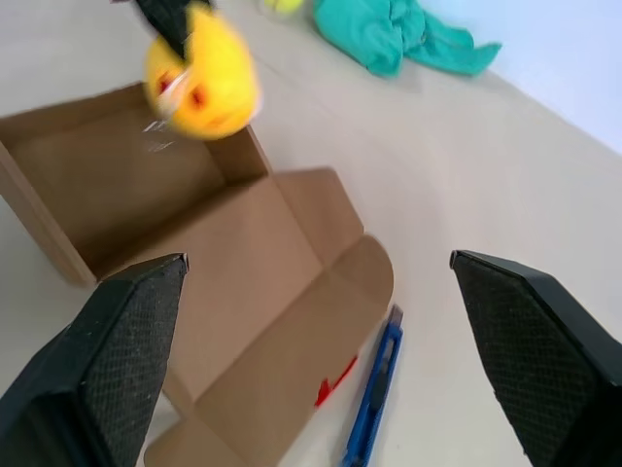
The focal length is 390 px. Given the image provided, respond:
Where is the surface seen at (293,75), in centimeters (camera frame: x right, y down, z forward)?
(-1.4, -19.2, 46.5)

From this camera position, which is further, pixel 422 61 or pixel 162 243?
pixel 422 61

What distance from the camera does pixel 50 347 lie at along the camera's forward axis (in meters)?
0.060

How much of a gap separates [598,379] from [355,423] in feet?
0.655

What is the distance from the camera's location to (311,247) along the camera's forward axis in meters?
0.300

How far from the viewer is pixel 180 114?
0.201 metres

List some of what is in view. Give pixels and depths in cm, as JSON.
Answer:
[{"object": "red tape", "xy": [324, 394], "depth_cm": 23.6}]

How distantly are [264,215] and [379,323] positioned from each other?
0.380ft

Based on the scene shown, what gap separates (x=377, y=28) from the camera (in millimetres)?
542

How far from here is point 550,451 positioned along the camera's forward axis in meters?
0.064

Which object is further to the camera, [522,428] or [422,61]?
[422,61]

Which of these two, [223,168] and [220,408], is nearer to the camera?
[220,408]

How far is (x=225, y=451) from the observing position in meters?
0.203

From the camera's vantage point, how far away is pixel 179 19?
18.8cm

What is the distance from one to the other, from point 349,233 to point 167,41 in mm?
186

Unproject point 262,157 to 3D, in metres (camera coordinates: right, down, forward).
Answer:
(-0.031, -0.056, 0.283)

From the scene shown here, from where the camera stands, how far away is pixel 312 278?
0.296 metres

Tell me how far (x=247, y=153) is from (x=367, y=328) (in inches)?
6.17
